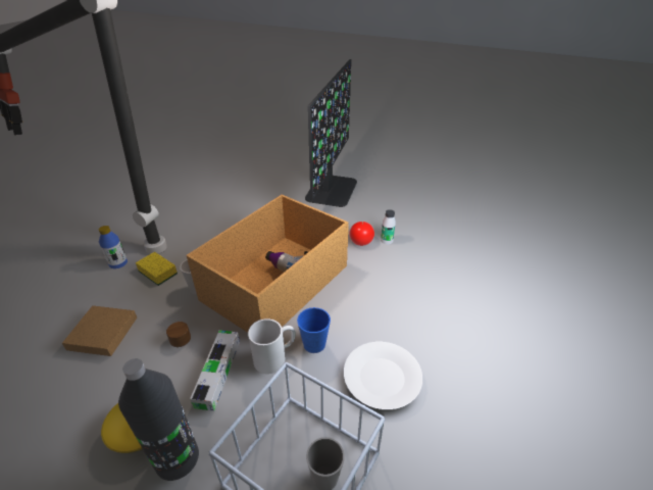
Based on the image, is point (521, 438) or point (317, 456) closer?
point (317, 456)

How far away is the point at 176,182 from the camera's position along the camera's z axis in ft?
5.69

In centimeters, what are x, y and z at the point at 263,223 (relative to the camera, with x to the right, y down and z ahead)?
(-19.7, -6.9, 129.9)

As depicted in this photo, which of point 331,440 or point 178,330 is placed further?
point 178,330

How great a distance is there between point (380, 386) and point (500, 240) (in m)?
0.73

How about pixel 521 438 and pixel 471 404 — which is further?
pixel 471 404

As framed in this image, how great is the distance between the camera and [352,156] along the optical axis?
1.92m

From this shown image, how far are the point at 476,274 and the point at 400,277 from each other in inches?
9.44

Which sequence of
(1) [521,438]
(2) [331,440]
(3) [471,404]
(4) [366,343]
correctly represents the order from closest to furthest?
(2) [331,440]
(1) [521,438]
(3) [471,404]
(4) [366,343]

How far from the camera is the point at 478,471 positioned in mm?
828

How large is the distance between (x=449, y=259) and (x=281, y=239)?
1.839ft

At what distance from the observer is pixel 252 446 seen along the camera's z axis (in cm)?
85.8

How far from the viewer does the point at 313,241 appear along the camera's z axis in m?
1.34

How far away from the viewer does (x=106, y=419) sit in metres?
0.88

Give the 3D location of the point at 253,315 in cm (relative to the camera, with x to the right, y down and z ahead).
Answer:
(-18.2, 17.7, 103.3)

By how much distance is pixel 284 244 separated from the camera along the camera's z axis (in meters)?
1.40

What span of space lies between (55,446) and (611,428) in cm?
118.6

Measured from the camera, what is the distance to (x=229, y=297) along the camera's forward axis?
106.5 centimetres

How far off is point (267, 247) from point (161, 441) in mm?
729

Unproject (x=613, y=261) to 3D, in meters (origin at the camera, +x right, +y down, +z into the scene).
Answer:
(0.922, 0.054, 1.330)

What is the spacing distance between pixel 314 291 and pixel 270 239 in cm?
26.9

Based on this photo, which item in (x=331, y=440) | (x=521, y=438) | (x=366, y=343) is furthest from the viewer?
(x=366, y=343)

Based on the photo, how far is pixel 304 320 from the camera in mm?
1052
